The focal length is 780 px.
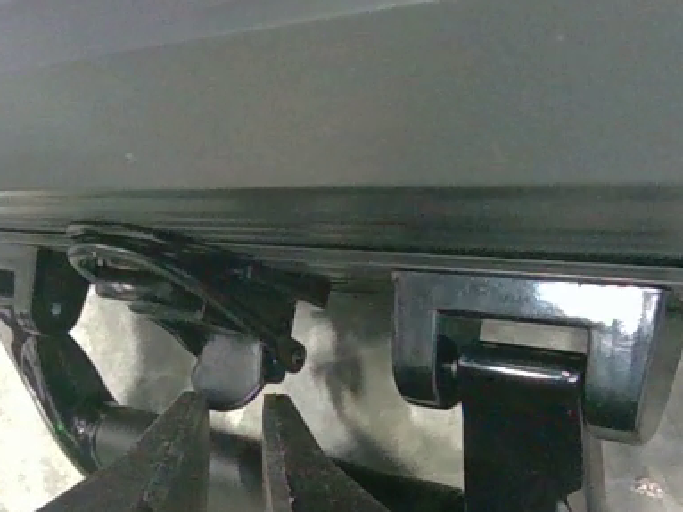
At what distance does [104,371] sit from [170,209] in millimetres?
128

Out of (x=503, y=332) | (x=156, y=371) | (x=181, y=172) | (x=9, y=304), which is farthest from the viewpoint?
(x=156, y=371)

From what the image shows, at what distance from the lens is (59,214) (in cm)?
12.2

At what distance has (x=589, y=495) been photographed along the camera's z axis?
4.24 inches

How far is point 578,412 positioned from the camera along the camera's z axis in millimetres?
101

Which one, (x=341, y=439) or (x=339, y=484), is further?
(x=341, y=439)

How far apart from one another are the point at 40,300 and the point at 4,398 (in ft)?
0.30

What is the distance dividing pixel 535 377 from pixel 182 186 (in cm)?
5.1

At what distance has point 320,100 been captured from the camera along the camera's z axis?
0.07 meters

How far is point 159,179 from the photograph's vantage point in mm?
86

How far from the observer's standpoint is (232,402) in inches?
5.70

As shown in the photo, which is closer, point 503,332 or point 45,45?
point 45,45

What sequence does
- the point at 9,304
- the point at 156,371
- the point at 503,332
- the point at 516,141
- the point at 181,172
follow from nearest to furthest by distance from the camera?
the point at 516,141, the point at 181,172, the point at 503,332, the point at 9,304, the point at 156,371

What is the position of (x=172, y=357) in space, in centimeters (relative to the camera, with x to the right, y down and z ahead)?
(-4.5, 2.7, 20.1)

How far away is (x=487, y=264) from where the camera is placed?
0.330 feet

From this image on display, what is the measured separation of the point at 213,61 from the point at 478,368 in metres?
0.06

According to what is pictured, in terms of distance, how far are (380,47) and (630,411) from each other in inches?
2.18

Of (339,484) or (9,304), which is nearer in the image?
(339,484)

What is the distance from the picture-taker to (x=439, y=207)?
7.6 centimetres

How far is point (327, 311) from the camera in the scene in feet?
0.58

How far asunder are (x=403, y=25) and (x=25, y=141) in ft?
0.18

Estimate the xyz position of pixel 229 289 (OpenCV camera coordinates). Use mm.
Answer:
(-19, 6, 130)

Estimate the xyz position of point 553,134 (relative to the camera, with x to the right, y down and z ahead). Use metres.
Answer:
(0.016, -0.009, 0.062)
